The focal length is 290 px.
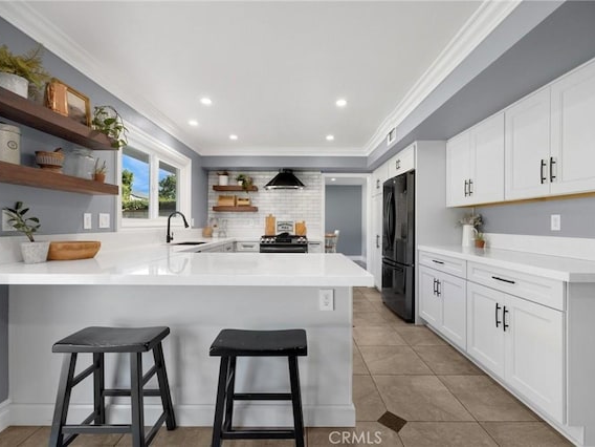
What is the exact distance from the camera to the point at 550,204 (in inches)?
95.2

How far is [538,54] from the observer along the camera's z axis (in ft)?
5.68

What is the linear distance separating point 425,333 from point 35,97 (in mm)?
3829

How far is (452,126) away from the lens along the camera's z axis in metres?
2.99

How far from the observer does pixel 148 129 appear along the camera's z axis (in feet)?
10.3

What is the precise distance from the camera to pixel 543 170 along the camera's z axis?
7.22 feet

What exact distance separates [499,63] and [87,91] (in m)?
2.89

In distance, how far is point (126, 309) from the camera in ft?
5.32

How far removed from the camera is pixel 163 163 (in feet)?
12.6

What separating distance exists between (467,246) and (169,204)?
148 inches

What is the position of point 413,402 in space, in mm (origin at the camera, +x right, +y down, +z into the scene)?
(768, 1192, 1990)

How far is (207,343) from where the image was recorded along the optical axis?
5.41 ft

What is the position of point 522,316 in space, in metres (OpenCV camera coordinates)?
(1.41, 0.58, 1.91)

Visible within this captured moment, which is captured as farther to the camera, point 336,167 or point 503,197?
point 336,167

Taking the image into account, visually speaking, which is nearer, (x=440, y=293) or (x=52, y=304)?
(x=52, y=304)

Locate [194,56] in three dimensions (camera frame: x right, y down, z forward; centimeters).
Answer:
(-78, -125, 217)

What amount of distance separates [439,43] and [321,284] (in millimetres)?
1928

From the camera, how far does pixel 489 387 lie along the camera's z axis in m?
2.18

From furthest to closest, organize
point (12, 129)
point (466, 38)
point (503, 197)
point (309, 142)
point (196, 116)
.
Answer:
1. point (309, 142)
2. point (196, 116)
3. point (503, 197)
4. point (466, 38)
5. point (12, 129)

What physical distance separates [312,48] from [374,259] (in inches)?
152

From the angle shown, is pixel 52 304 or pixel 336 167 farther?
pixel 336 167

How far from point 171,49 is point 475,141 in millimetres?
2844

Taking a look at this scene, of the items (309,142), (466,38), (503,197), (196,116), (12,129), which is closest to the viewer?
(12,129)
